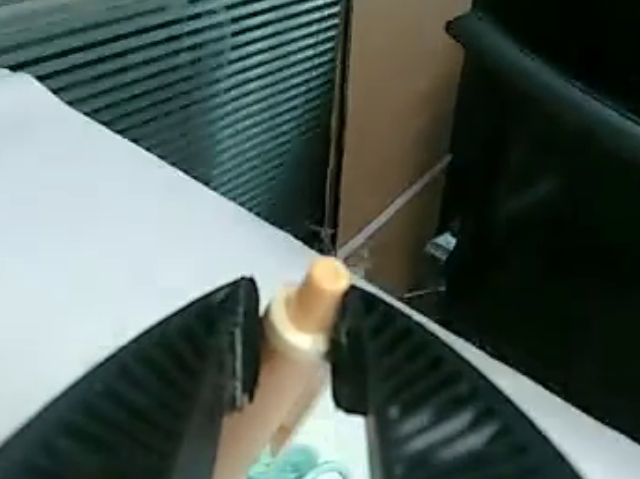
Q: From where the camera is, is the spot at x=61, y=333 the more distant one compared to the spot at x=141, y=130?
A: nope
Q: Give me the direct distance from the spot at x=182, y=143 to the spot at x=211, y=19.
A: Somewhere around 19.3 centimeters.
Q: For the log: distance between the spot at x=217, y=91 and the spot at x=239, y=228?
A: approx 59.4 centimeters
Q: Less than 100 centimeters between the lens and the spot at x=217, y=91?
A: nope
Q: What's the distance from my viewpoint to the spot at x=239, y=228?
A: The spot at x=239, y=228 sits about 71.9 centimeters away.
